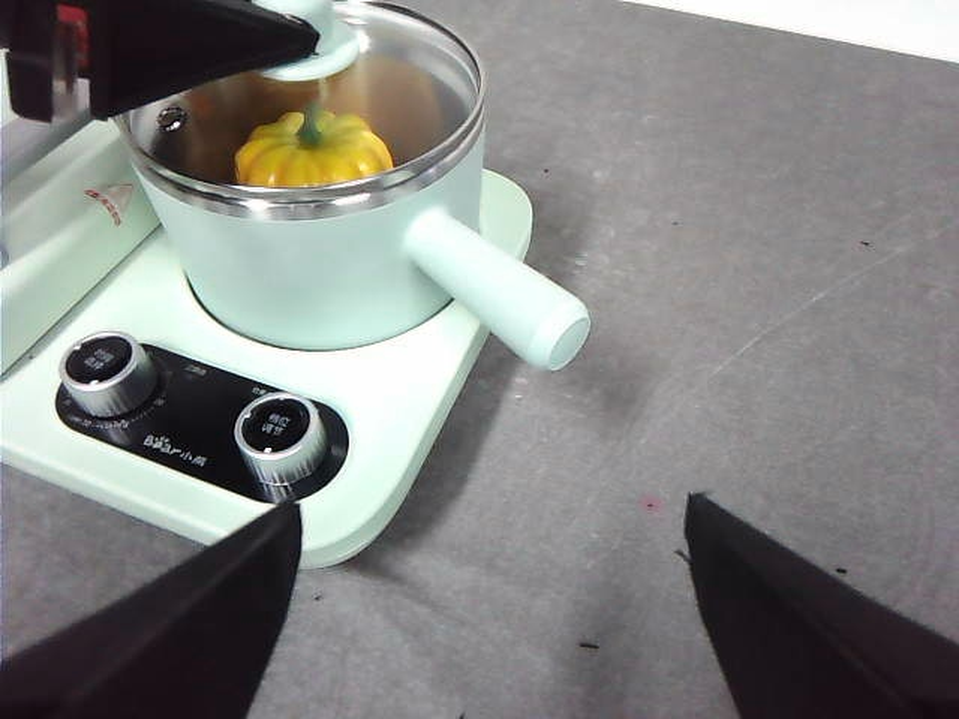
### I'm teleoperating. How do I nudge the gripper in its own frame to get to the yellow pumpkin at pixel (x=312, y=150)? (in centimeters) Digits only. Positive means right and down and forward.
-9, -5, 24

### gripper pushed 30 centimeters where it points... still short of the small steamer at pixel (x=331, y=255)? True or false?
false

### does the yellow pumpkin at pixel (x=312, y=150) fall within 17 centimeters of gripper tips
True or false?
false

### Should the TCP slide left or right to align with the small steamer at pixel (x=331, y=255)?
left

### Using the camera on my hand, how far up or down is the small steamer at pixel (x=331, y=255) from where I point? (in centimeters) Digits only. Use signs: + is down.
-1

